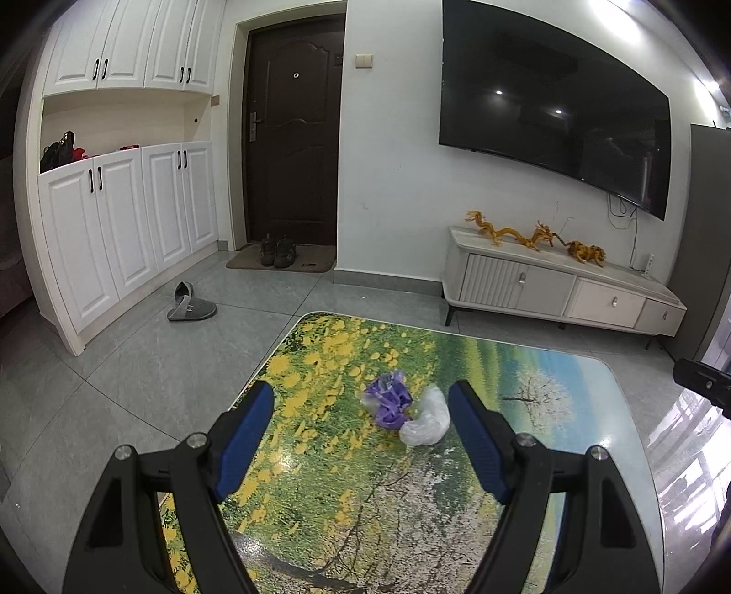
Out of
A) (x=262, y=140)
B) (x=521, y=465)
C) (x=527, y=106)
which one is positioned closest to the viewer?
(x=521, y=465)

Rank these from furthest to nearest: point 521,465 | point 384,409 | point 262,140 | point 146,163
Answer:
1. point 262,140
2. point 146,163
3. point 384,409
4. point 521,465

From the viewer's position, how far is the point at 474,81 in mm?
880

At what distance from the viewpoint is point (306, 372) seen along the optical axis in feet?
1.20

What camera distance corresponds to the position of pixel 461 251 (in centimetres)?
110.2

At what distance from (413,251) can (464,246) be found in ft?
1.30

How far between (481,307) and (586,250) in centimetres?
70.1

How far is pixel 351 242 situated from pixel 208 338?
891mm

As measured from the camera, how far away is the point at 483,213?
1260 millimetres

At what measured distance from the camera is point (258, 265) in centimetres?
184.7

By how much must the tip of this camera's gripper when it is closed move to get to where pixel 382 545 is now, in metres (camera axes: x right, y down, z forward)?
(0.018, 0.168, 0.045)

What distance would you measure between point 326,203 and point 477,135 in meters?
1.26

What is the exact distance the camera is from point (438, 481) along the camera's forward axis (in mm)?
232

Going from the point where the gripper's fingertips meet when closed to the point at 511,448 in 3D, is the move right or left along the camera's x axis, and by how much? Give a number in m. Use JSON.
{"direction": "right", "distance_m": 0.045}

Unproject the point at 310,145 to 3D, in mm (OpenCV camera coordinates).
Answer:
(-381, -1202, 1808)

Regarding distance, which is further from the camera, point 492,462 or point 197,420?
point 197,420

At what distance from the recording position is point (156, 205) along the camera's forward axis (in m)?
1.32

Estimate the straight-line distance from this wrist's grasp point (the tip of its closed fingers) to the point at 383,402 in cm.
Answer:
17.5

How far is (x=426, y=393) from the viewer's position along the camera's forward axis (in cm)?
30.0

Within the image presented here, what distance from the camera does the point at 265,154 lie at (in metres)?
1.89

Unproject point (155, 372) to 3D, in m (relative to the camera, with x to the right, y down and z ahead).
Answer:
(-0.844, 0.263, 0.898)

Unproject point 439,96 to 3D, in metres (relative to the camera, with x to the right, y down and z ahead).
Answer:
(0.368, -1.007, 1.018)

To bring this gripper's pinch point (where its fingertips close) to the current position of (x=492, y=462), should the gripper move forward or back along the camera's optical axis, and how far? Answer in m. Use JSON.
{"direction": "back", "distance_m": 0.062}

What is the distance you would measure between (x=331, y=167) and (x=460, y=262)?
1.28m

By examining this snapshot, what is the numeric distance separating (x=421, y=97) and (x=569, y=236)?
1.05 m

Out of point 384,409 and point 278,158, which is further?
point 278,158

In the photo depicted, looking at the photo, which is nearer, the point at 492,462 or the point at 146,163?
the point at 492,462
